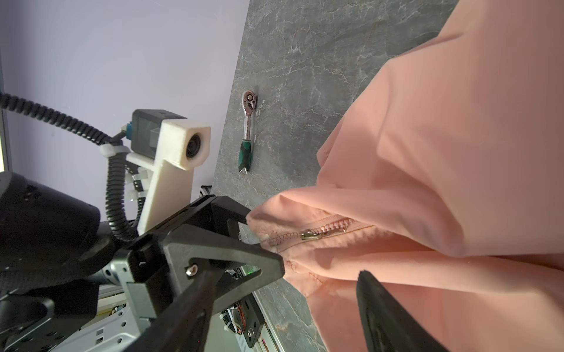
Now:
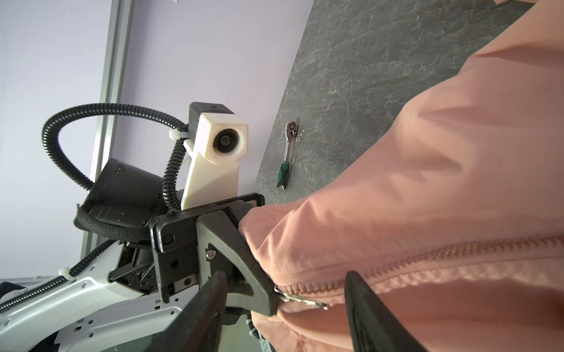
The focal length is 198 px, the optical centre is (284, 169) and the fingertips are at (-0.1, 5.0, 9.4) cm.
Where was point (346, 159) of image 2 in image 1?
[314, 132]
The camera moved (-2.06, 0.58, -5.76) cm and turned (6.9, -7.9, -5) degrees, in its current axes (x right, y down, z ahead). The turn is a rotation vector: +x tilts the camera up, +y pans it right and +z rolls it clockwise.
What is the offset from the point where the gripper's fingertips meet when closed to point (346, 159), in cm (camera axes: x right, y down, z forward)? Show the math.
In image 1: (314, 132)
Lens distortion: small
Without the rotation = (314, 132) rotated by (-6.9, 7.9, 5) degrees = (344, 159)
Shift in x = 344 - 346 = -2 px, too small to triangulate
Depth ≈ 32.4 cm
Right of the camera = (x - centre x) * depth / focal length = (346 - 284) * 32.4 / 198 = 10.1 cm
Down from the camera = (y - centre y) * depth / focal length = (159 - 169) * 32.4 / 198 = -1.6 cm
Offset = (right, down, depth) - fingertips = (10.1, -1.6, 32.4) - (-0.1, 5.0, 9.4) = (10.2, -6.6, 23.0) cm
Between the fingers? no
